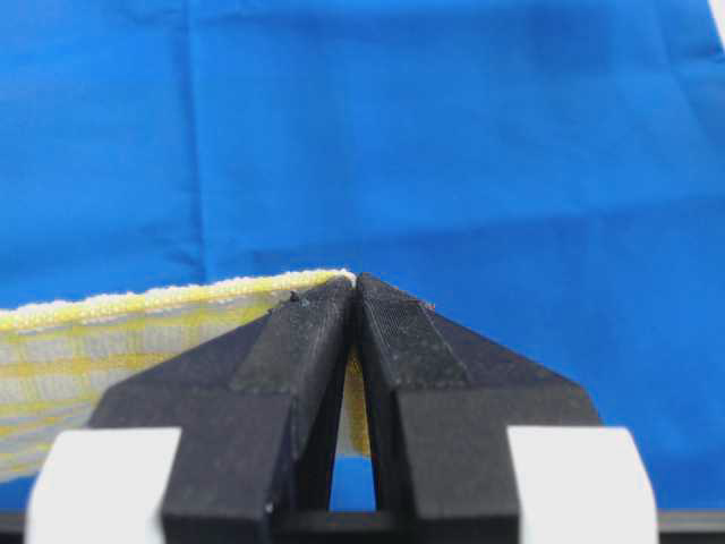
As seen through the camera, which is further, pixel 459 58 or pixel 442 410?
pixel 459 58

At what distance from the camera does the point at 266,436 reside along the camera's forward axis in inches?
3.44

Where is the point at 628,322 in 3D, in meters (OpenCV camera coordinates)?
(0.128, 0.025, 0.332)

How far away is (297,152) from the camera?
366 mm

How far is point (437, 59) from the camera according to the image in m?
0.389

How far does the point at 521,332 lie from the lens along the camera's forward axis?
32.8 centimetres

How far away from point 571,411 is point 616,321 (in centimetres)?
26.4

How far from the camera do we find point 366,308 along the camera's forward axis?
0.136 metres

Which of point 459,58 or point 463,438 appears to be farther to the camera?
point 459,58

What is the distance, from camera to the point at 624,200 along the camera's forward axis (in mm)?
361

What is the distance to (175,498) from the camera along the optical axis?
0.075 meters

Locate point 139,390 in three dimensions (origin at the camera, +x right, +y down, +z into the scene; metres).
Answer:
(-0.027, 0.016, 0.093)

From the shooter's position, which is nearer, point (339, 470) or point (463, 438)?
point (463, 438)

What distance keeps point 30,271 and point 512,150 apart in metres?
0.242

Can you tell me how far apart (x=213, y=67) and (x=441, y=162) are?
132 millimetres

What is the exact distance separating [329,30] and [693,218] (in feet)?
0.701

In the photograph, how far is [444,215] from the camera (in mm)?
352
